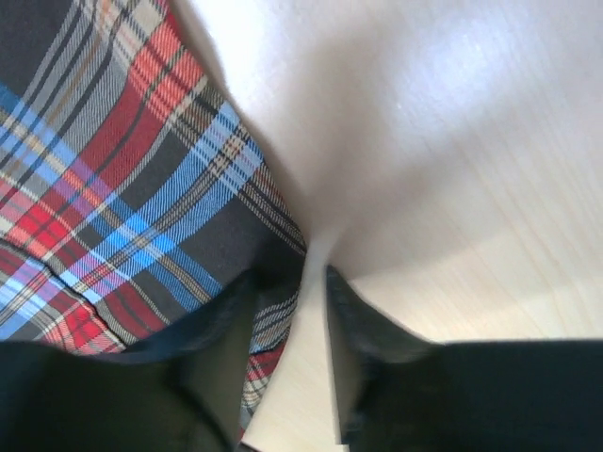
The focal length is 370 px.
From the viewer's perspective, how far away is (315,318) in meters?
0.165

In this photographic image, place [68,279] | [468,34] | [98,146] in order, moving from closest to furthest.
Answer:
[468,34] → [98,146] → [68,279]

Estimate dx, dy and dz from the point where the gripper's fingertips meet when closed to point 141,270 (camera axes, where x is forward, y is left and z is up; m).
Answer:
(0.006, 0.062, 0.002)

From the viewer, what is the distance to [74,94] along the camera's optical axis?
0.114 meters

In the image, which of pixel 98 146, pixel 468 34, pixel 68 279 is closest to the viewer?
pixel 468 34

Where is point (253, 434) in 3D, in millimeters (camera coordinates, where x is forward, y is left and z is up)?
(231, 31, -129)

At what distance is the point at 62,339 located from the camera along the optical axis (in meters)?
0.186

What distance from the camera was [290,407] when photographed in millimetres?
207

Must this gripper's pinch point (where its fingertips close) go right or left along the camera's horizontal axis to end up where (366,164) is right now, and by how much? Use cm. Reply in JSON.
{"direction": "right", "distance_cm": 2.5}

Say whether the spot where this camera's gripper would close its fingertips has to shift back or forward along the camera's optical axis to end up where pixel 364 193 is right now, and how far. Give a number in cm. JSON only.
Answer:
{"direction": "back", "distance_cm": 2.3}

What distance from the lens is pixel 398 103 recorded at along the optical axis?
10.8 centimetres

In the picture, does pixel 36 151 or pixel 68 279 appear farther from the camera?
pixel 68 279

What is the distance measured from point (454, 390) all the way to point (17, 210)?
170 millimetres

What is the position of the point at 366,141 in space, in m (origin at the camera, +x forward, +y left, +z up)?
(0.116, -0.020, 0.027)

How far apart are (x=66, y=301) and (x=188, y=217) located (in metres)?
0.087

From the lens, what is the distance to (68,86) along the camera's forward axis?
0.113 metres

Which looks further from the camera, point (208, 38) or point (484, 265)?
point (484, 265)

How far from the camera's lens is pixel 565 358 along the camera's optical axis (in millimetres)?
33

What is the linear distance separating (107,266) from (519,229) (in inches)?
6.28

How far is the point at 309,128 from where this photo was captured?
11.6 cm

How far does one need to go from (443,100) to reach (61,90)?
0.378 feet

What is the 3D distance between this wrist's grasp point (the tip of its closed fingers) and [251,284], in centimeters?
2.7

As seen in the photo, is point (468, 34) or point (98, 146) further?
point (98, 146)

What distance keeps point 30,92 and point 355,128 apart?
0.102 metres

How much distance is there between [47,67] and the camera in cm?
11.0

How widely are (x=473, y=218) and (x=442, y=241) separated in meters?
0.013

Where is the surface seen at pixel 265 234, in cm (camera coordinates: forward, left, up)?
(13.7, 1.4, -0.2)
